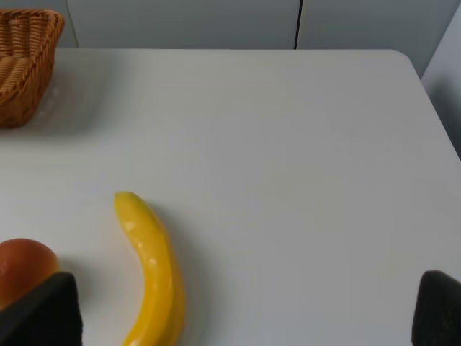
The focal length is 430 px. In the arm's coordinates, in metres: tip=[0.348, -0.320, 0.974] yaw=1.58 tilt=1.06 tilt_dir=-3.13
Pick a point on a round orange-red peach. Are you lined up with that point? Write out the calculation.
Round orange-red peach: pixel (25, 270)
Spot straight below the gripper: below the picture
Error right in the picture: about -0.174 m
Error up in the picture: about 0.113 m
Picture right, in the arm's axes = (cos(yaw), sin(yaw)) = (cos(1.58), sin(1.58)) = (-0.009, 1.000)
Picture up, in the arm's axes = (-sin(yaw), cos(yaw)) = (-1.000, -0.009)
Move = error right * picture right + error up * picture up = -0.174 * (-0.009, 1.000) + 0.113 * (-1.000, -0.009) = (-0.111, -0.175) m
Target = tip + move = (0.348, -0.320) + (-0.111, -0.175) = (0.237, -0.495) m
Distance to move = sqrt((-0.111)^2 + (-0.175)^2) = 0.207 m
Lined up (within 0.02 m)? 0.207 >= 0.02, so no
